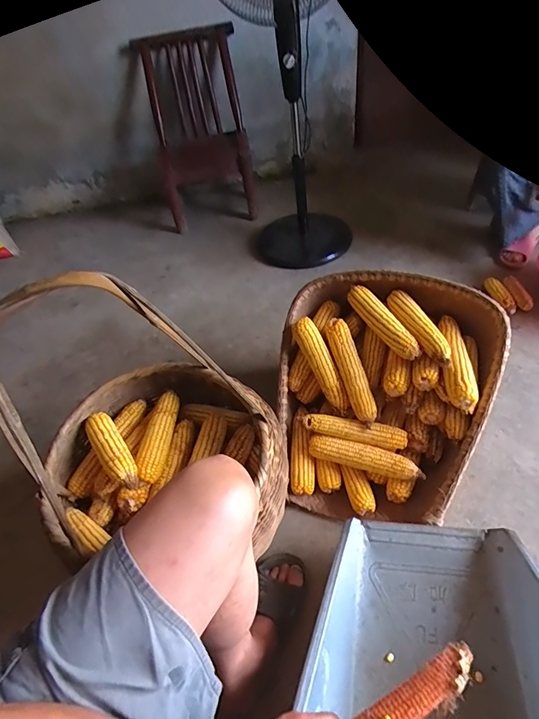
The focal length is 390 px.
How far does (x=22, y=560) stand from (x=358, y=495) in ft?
2.72

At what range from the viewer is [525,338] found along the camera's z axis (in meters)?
1.08

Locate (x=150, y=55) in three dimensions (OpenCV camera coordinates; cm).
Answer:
(-38.0, -97.0, 127.2)

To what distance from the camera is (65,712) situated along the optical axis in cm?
30.1

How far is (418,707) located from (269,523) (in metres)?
0.29

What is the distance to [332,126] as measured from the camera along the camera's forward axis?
5.307ft

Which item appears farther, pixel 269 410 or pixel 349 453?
pixel 349 453

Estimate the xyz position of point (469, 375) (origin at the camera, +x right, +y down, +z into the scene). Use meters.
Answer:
(0.372, 0.030, 0.720)

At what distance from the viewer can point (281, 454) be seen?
0.65m

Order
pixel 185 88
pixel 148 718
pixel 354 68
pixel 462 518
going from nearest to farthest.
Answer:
pixel 148 718 < pixel 462 518 < pixel 185 88 < pixel 354 68

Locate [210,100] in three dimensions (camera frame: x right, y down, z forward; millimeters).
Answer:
(-210, -923, 1413)

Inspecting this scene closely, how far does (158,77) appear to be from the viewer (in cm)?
131.1

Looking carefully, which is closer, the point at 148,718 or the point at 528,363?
the point at 148,718

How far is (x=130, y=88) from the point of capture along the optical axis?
1.30 metres

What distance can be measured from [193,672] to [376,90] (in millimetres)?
1965

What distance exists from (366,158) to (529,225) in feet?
2.81

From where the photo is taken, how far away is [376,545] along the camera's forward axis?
717mm

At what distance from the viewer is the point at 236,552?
402mm

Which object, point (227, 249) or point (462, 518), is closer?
point (462, 518)

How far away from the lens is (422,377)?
75.4 cm

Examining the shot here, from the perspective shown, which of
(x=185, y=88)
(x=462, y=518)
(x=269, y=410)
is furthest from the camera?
(x=185, y=88)

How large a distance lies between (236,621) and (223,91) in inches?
62.18

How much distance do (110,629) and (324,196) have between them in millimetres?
1694
